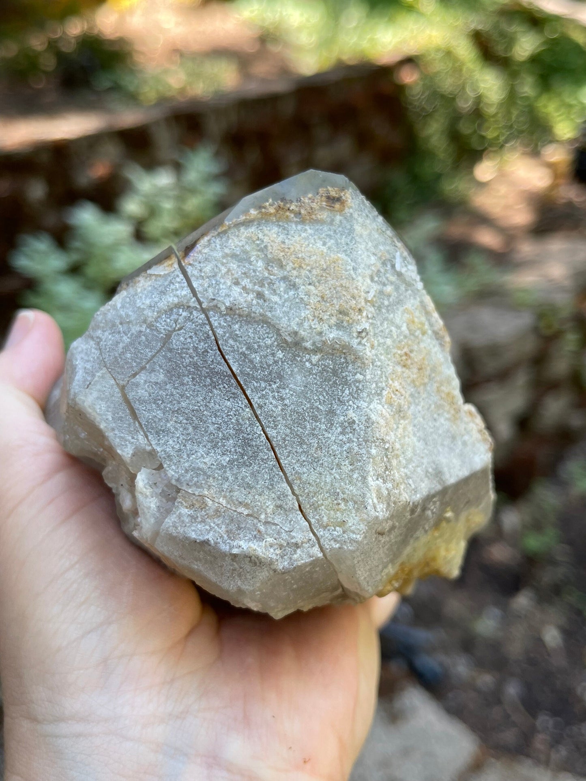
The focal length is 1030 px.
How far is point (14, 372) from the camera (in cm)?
30.3
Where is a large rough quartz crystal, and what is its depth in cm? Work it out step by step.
Location: (282, 405)
Edge pixels: (170, 249), (410, 583)
Apparent size = √((410 − 170)² + (583 − 249)²) = 411 px
True size ≈ 9.3 cm
Depth = focal length × true size ÷ apparent size = 1030 × 9.3 ÷ 411 = 23.3 cm
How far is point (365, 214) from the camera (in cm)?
25.0
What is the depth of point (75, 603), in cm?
25.6
